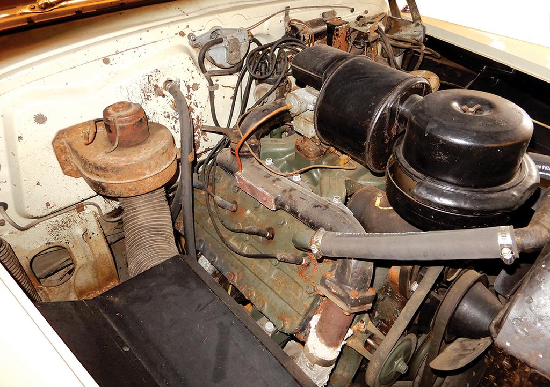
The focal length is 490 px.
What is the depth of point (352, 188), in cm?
105.0
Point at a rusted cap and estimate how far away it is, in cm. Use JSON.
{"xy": [126, 123], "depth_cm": 90.2}
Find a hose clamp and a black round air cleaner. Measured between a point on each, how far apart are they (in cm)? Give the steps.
Hose clamp: pixel (507, 244), depth ~ 61.6 cm
Black round air cleaner: pixel (461, 160), depth ~ 71.9 cm
Difference in the image plane ~ 11.5 cm
Depth difference = 71.9 - 61.6 = 10.3 cm
Straight-line distance = sqrt(difference in the image plane**2 + depth difference**2) = sqrt(11.5**2 + 10.3**2) = 15.4 cm
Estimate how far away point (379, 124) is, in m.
0.852
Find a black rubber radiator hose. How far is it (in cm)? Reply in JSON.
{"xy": [413, 244], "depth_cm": 68.5}
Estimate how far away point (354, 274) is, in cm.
84.7
